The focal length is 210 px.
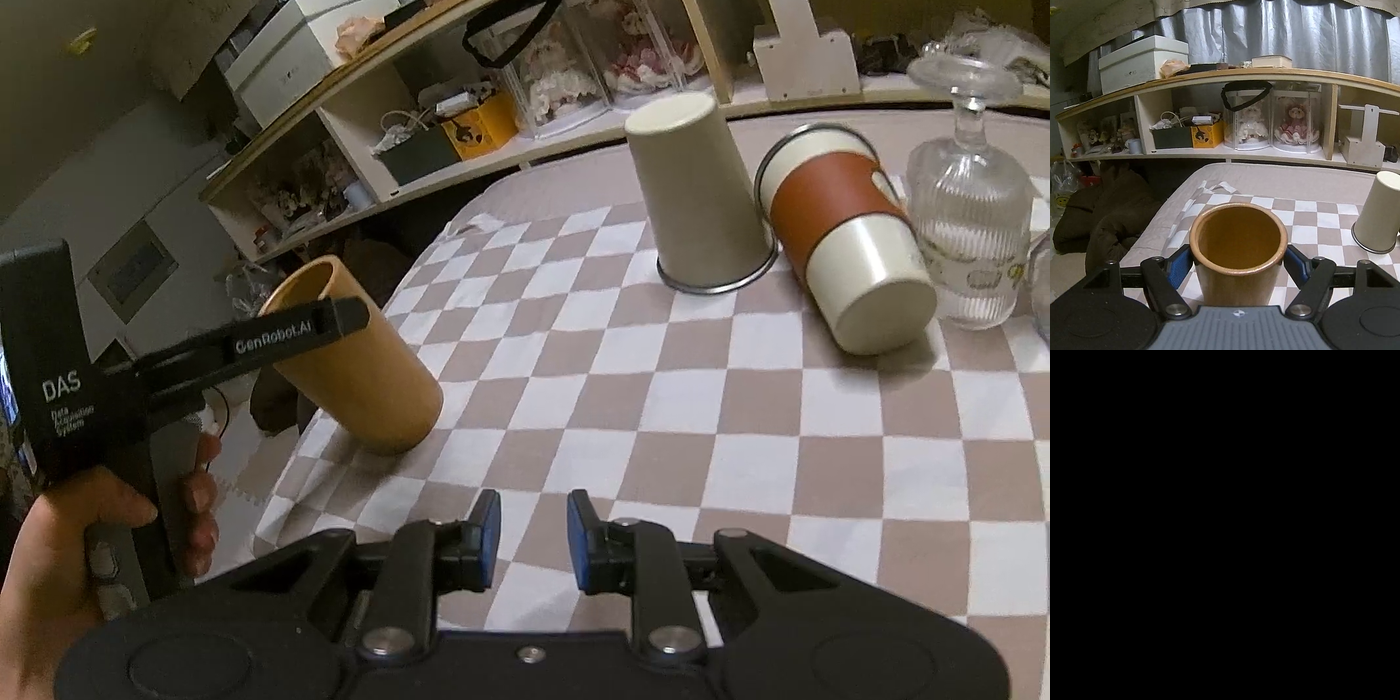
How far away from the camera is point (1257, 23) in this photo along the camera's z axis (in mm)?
763

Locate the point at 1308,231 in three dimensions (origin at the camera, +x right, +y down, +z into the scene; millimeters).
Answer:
(131, 86, 305)

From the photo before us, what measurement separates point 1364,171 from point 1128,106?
1151 mm

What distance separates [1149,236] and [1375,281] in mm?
433

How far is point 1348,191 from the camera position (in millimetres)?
473

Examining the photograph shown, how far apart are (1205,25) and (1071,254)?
1.189 metres

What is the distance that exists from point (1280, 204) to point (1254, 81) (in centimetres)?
50.0

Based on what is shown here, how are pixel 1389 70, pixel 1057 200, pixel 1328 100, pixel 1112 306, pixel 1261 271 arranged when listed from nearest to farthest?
pixel 1112 306 < pixel 1261 271 < pixel 1328 100 < pixel 1389 70 < pixel 1057 200

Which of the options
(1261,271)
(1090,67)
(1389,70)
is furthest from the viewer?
(1090,67)

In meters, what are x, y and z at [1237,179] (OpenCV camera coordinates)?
(0.035, 0.012, 0.598)

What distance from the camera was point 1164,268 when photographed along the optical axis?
0.099 metres

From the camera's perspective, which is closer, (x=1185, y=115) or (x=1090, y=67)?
(x=1185, y=115)

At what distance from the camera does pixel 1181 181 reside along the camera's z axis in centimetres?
88.0

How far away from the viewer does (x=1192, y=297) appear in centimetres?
21.9

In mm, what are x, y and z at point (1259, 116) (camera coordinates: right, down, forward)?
(124, -218, 753)

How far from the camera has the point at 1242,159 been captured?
744 millimetres

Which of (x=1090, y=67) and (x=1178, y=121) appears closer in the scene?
(x=1178, y=121)

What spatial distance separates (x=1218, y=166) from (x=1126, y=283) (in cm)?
62.6

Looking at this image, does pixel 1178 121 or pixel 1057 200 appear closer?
pixel 1178 121

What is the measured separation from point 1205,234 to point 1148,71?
733 millimetres

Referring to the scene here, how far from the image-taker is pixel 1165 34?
0.890m

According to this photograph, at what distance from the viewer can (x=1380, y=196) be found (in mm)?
227

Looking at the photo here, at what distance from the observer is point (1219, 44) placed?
88.9cm
